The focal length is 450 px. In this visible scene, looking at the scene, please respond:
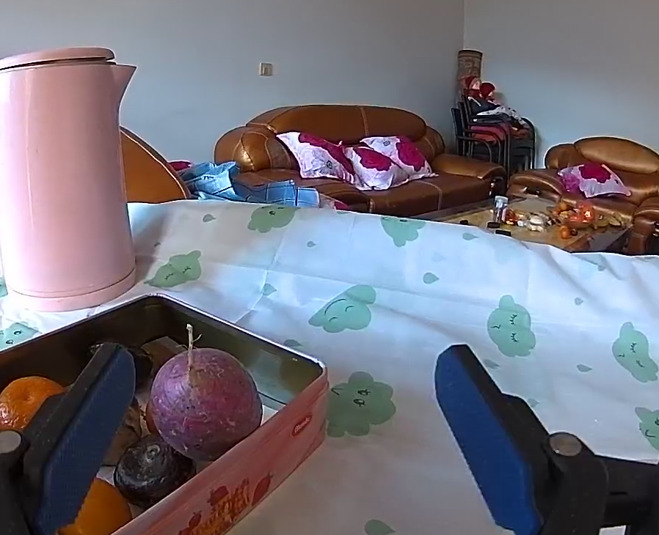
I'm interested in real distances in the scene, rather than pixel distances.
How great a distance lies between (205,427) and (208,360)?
0.03 m

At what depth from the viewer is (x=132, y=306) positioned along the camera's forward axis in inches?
11.18

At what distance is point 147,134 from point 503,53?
3512 millimetres

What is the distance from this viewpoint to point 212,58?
2.52m

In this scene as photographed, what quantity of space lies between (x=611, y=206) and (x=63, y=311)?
3.15 m

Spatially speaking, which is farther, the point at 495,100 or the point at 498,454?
the point at 495,100

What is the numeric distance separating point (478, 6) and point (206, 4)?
3.03 meters

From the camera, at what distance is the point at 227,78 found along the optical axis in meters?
2.62

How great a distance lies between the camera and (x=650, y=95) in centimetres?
301.5

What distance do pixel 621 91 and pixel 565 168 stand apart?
3.228 feet

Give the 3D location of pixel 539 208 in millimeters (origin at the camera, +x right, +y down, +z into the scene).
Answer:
(1073, -278, 2109)

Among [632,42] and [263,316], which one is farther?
[632,42]

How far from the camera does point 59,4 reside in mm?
1772

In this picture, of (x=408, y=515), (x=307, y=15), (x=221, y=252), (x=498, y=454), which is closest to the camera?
(x=498, y=454)

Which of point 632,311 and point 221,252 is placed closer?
point 632,311

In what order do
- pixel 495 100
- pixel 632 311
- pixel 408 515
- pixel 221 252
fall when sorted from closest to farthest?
pixel 408 515, pixel 632 311, pixel 221 252, pixel 495 100

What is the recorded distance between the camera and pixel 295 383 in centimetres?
25.5

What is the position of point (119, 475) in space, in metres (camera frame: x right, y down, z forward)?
(-0.094, 0.100, 0.178)

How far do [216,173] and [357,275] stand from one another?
3.710ft

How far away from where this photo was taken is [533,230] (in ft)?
5.77

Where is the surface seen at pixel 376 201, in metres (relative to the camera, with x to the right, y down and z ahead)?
(0.263, -0.357, 2.454)

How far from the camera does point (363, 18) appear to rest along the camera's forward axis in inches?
127.23

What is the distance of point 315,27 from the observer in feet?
9.69
